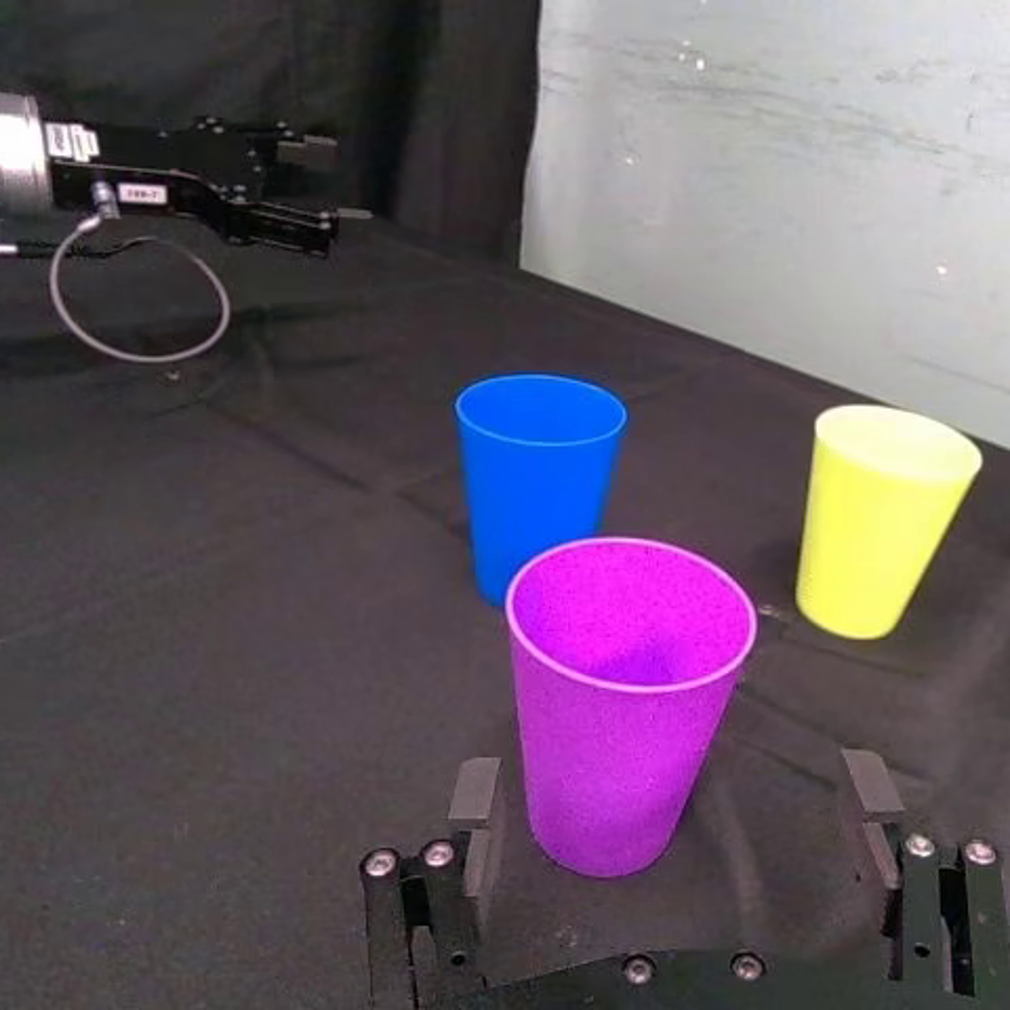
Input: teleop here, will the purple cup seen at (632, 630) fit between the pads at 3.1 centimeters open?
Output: No
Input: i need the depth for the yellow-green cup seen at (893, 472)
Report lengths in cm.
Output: 29.5 centimeters.
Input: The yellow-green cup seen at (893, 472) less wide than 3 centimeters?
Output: No
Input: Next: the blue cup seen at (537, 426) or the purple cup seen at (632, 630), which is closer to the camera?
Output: The purple cup is closest.
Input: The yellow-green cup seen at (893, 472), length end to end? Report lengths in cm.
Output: It comes to about 9.4 centimeters.
